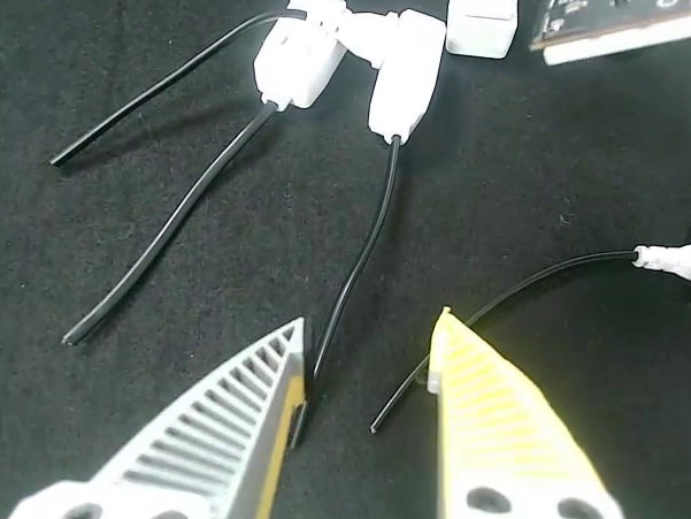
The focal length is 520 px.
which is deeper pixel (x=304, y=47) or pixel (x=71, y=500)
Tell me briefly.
Pixel (x=304, y=47) is the more distant one.
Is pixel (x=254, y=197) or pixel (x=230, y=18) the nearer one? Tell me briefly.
It's pixel (x=254, y=197).
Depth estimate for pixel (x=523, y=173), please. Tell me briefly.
Roughly 22.8 cm from the viewpoint.
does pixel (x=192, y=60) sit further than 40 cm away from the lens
No.
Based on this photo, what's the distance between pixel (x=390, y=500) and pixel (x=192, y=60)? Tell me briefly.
Best guess: 19.5 cm.
